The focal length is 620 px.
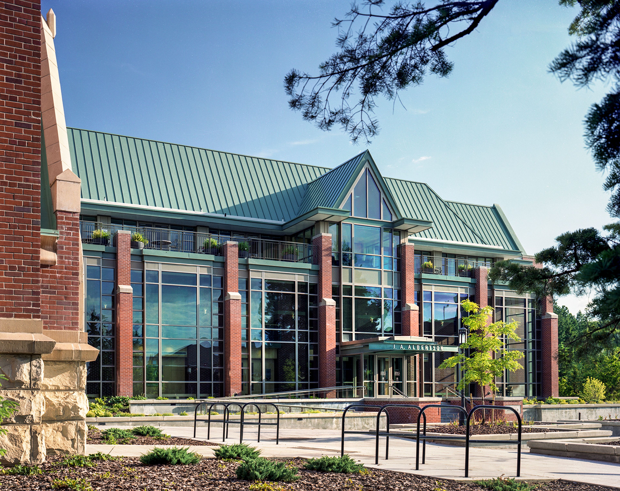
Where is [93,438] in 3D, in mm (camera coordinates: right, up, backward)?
(-4434, -3949, -12766)

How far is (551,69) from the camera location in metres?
4.46

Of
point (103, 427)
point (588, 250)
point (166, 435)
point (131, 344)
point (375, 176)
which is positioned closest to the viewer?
point (588, 250)

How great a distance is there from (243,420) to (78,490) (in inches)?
413

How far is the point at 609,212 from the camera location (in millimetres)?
5738

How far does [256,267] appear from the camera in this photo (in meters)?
31.2

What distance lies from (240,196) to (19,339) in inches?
1049

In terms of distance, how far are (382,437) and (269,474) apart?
1069cm

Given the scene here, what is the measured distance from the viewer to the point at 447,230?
3928 cm

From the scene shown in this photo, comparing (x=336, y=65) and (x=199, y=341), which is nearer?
(x=336, y=65)

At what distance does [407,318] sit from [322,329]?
520 centimetres

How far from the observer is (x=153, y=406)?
82.6ft

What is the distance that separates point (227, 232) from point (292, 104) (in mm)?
27104

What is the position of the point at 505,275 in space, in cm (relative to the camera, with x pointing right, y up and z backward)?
(307, -47, -981)

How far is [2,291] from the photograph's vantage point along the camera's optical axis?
8.20m

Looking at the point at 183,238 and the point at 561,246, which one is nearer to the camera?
the point at 561,246

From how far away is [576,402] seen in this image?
36094 millimetres

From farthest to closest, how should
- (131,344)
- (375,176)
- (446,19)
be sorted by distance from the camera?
(375,176) > (131,344) > (446,19)

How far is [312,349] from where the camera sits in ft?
105

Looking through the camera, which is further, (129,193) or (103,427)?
(129,193)

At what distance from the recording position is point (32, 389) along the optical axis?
7.83m

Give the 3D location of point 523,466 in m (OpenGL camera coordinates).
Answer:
(3.96, -4.11, -11.56)

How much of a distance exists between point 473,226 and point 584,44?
37.8 meters
